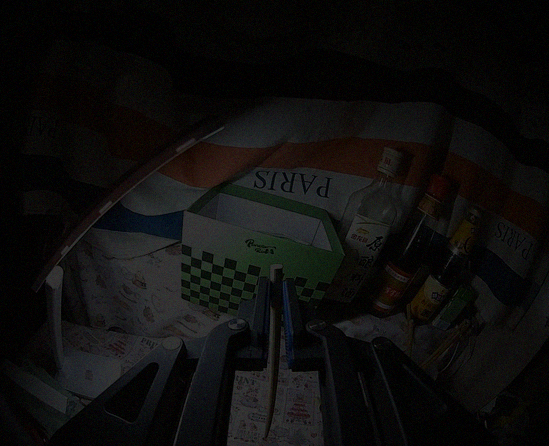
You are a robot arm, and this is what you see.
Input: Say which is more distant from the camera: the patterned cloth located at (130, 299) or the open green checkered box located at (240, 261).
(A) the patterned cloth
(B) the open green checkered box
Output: A
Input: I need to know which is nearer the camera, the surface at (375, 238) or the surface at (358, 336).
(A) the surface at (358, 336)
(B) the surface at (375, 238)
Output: B
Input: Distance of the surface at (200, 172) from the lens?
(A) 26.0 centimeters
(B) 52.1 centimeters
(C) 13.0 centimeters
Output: A
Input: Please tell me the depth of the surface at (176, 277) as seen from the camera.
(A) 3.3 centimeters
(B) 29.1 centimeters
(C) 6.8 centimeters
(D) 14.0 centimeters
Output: B
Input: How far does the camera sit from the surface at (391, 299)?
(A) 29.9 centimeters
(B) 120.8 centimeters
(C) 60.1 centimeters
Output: A
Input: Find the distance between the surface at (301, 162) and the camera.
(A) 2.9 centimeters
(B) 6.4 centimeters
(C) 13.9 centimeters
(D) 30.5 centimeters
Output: D
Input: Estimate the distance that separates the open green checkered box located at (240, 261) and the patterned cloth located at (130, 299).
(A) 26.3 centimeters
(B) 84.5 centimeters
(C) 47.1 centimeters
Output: A
